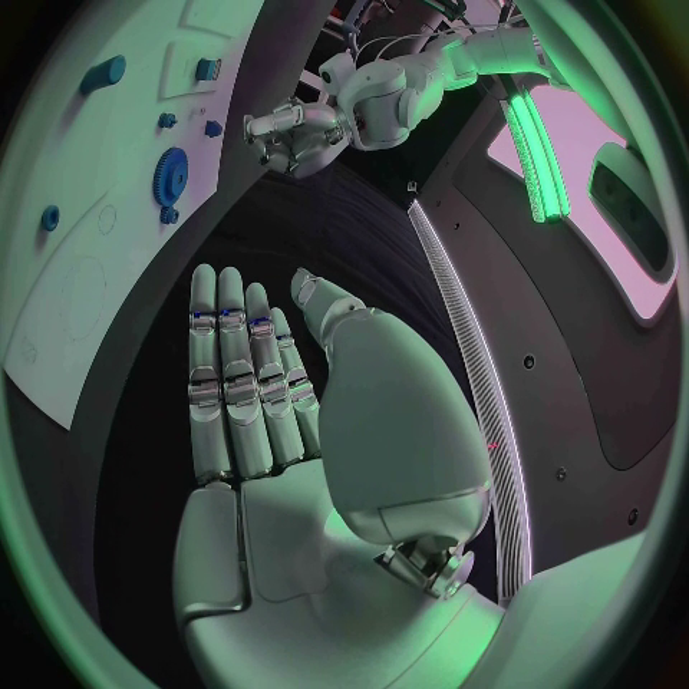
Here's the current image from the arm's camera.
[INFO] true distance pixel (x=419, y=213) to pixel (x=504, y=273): 1535 mm
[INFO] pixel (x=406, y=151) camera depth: 2104 mm
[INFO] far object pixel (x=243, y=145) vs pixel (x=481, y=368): pixel (x=481, y=368)
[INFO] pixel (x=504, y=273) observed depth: 1160 mm
